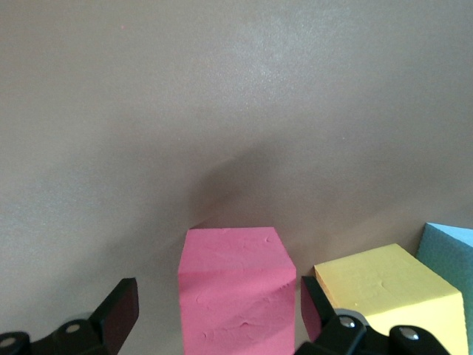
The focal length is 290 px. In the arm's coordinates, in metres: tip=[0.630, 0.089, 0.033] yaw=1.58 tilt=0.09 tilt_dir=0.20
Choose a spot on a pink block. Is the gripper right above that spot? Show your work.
Pink block: at (237, 271)
Going straight down, the gripper lands at: (219, 282)
Offset right in the image: about 0.010 m
Offset up in the image: about 0.020 m
Image right, in the arm's axes = (cos(yaw), sin(yaw)) = (cos(1.58), sin(1.58)) = (-0.009, 1.000)
Image up, in the arm's axes = (-sin(yaw), cos(yaw)) = (-1.000, -0.009)
Move = offset right * image right + offset up * image up = 0.010 * (-0.009, 1.000) + 0.020 * (-1.000, -0.009) = (-0.020, 0.010) m
Target = tip + move = (0.630, 0.089) + (-0.020, 0.010) = (0.610, 0.099) m
Distance to move = sqrt((-0.020)^2 + 0.010^2) = 0.022 m
Lined up (within 0.02 m)? 0.022 >= 0.02, so no
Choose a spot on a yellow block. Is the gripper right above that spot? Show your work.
Yellow block: at (383, 284)
Going straight down, the gripper lands at: (219, 282)
Offset right in the image: about 0.101 m
Offset up in the image: about -0.010 m
Image right, in the arm's axes = (cos(yaw), sin(yaw)) = (cos(1.58), sin(1.58)) = (-0.009, 1.000)
Image up, in the arm's axes = (-sin(yaw), cos(yaw)) = (-1.000, -0.009)
Move = offset right * image right + offset up * image up = 0.101 * (-0.009, 1.000) + (-0.010) * (-1.000, -0.009) = (0.009, 0.101) m
Target = tip + move = (0.630, 0.089) + (0.009, 0.101) = (0.639, 0.190) m
Distance to move = sqrt(0.009^2 + 0.101^2) = 0.101 m
Lined up (within 0.02 m)? 0.101 >= 0.02, so no
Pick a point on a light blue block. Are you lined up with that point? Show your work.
Light blue block: at (446, 249)
Going straight down, the gripper lands at: (219, 282)
Offset right in the image: about 0.149 m
Offset up in the image: about 0.006 m
Image right, in the arm's axes = (cos(yaw), sin(yaw)) = (cos(1.58), sin(1.58)) = (-0.009, 1.000)
Image up, in the arm's axes = (-sin(yaw), cos(yaw)) = (-1.000, -0.009)
Move = offset right * image right + offset up * image up = 0.149 * (-0.009, 1.000) + 0.006 * (-1.000, -0.009) = (-0.007, 0.149) m
Target = tip + move = (0.630, 0.089) + (-0.007, 0.149) = (0.623, 0.238) m
Distance to move = sqrt((-0.007)^2 + 0.149^2) = 0.149 m
Lined up (within 0.02 m)? 0.149 >= 0.02, so no
